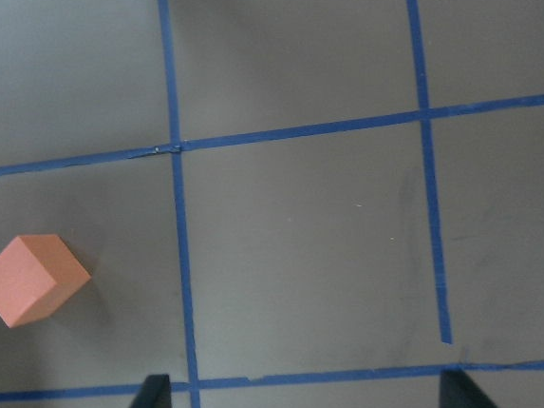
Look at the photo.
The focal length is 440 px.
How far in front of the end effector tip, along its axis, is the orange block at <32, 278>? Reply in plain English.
Close to 23.0 cm.
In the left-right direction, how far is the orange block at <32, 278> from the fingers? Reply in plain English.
That's 22.6 cm left.
